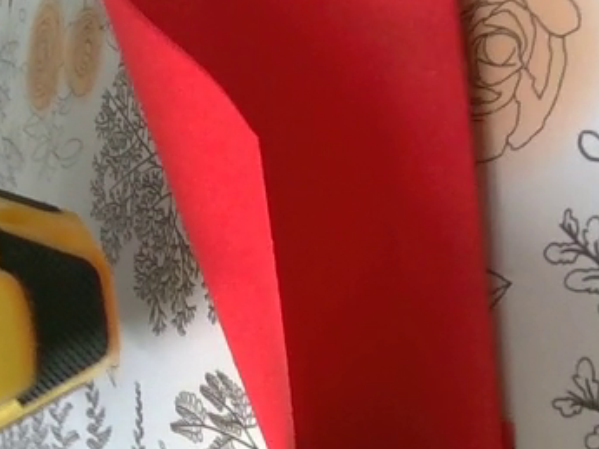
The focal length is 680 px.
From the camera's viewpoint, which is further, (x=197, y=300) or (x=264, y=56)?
(x=197, y=300)

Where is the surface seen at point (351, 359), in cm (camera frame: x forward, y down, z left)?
(9.5, 1.9, -0.7)

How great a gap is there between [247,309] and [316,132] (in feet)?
0.110

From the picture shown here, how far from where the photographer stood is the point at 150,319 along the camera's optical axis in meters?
0.157

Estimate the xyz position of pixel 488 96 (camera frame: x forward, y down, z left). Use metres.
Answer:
(0.084, -0.016, -0.023)

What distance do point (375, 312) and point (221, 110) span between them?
0.153ft

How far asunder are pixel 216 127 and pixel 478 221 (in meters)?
0.053

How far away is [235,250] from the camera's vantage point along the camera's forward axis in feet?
0.381

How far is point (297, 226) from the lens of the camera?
10.3 cm

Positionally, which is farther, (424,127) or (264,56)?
(264,56)

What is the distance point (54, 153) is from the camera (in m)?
0.220

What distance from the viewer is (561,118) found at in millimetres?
76

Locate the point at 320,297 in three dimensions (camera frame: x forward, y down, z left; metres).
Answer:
(0.099, 0.011, -0.003)

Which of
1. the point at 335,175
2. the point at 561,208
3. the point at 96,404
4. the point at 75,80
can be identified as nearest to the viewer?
the point at 561,208

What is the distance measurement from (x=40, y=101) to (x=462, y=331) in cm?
19.5

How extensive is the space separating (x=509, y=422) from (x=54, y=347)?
68 mm

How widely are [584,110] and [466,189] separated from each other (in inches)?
0.65

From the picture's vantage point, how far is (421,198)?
0.089 metres

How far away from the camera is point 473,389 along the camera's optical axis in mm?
82

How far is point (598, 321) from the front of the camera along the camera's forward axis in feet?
0.234

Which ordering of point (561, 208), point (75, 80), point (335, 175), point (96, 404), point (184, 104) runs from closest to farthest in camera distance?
point (561, 208) < point (335, 175) < point (184, 104) < point (96, 404) < point (75, 80)

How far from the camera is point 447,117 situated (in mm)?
86

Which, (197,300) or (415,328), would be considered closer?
(415,328)
